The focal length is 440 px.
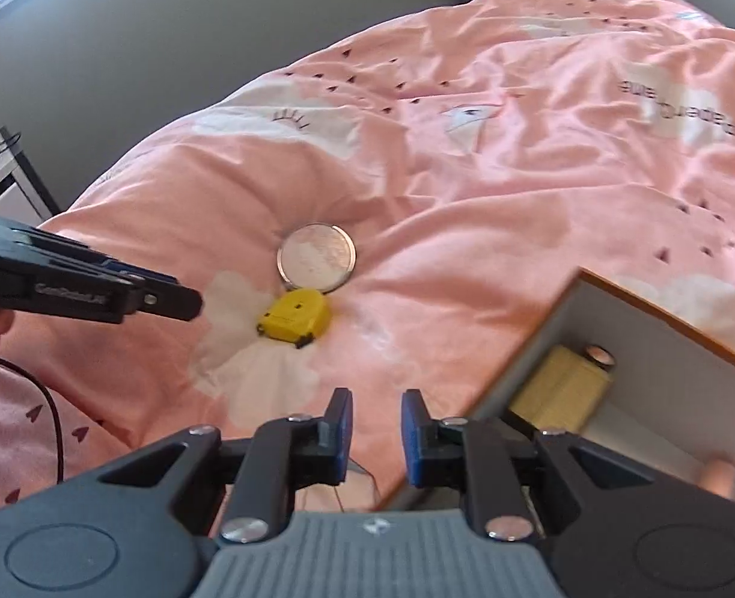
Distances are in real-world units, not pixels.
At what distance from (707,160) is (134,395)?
24.05 inches

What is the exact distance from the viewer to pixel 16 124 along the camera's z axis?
95.6 centimetres

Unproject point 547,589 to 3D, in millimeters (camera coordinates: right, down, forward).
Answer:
(22, 36, 44)

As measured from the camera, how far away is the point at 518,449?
87 mm

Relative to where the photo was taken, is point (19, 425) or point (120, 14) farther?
point (120, 14)

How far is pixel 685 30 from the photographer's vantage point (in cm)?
62.5

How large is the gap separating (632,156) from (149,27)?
4.474 ft

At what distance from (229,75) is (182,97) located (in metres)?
0.186

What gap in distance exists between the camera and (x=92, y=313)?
0.170 meters

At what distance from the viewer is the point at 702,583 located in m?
0.038

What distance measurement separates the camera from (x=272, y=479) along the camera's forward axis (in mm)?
75

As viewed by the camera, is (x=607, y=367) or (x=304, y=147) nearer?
(x=607, y=367)

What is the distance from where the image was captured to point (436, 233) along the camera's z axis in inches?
15.05

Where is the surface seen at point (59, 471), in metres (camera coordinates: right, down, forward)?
(-0.198, 0.111, 0.224)

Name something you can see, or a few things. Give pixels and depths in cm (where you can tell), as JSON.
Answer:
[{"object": "small cylinder", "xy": [598, 354], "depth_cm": 26.8}, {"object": "yellowish flat pack", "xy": [561, 387], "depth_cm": 25.4}, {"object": "grey wall", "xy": [206, 38], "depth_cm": 124.8}, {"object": "tape measure", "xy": [294, 318], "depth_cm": 38.0}, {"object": "cable", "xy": [58, 435]}]

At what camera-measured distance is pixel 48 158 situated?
109.2cm

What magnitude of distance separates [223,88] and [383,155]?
4.053 feet
